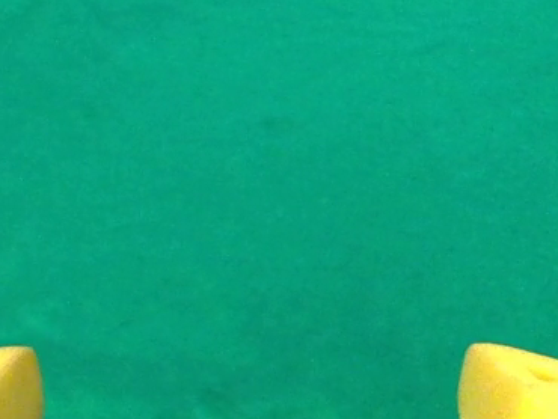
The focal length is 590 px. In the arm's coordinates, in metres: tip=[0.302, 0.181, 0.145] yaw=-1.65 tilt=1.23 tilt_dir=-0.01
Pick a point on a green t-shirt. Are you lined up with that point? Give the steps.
Green t-shirt: at (257, 97)
Where the gripper would land, going straight down: below the picture
Gap right in the picture: about -0.018 m
Gap up in the picture: about 0.212 m
Picture right, in the arm's axes = (cos(yaw), sin(yaw)) = (cos(-1.65), sin(-1.65)) = (-0.079, -0.997)
Picture up, in the arm's axes = (-sin(yaw), cos(yaw)) = (0.997, -0.079)
Move = gap right * picture right + gap up * picture up = -0.018 * (-0.079, -0.997) + 0.212 * (0.997, -0.079) = (0.213, 0.001) m
Target = tip + move = (0.302, 0.181) + (0.213, 0.001) = (0.515, 0.182) m
Length of the move = sqrt(0.213^2 + 0.001^2) = 0.213 m
Lined up (within 0.02 m)? 0.213 >= 0.02, so no
